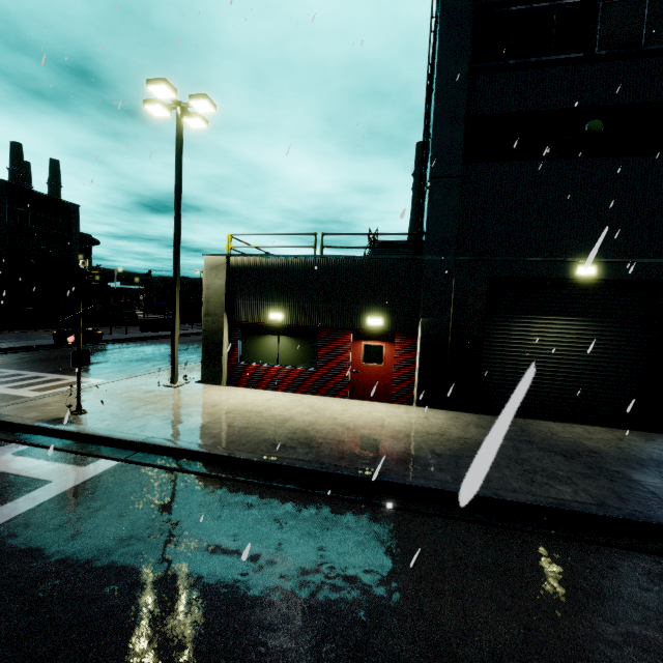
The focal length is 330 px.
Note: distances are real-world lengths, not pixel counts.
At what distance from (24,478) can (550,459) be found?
34.4 feet

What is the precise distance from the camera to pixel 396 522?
17.2 feet

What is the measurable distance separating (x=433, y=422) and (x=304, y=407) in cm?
386

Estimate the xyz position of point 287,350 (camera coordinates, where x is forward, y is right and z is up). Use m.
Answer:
(12.26, -1.63, -0.71)

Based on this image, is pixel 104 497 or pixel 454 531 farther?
pixel 104 497

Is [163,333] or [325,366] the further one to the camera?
[163,333]

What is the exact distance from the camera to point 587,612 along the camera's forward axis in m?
3.78

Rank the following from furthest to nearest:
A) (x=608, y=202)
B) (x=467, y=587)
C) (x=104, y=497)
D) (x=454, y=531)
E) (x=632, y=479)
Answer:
(x=608, y=202)
(x=632, y=479)
(x=104, y=497)
(x=454, y=531)
(x=467, y=587)

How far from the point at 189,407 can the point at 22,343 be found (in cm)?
1937

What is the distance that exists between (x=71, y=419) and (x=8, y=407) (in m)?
2.27

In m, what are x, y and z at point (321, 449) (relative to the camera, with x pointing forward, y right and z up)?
(7.26, -0.22, -2.58)

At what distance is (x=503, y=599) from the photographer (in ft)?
12.8

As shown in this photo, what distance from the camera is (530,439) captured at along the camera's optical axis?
8.48 m

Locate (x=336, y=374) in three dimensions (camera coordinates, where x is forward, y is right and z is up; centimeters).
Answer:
(1177, 17, -153)

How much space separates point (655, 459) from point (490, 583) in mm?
6484

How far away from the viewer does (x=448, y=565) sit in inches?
173

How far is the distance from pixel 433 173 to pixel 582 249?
5.03 m

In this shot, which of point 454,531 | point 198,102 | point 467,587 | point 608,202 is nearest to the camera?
point 467,587

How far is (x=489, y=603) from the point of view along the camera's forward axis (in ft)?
12.6

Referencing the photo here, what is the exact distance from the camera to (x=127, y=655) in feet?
10.1

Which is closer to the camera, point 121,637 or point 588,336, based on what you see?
point 121,637

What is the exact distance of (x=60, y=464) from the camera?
6.54 metres

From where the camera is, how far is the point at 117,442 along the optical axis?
7242 millimetres
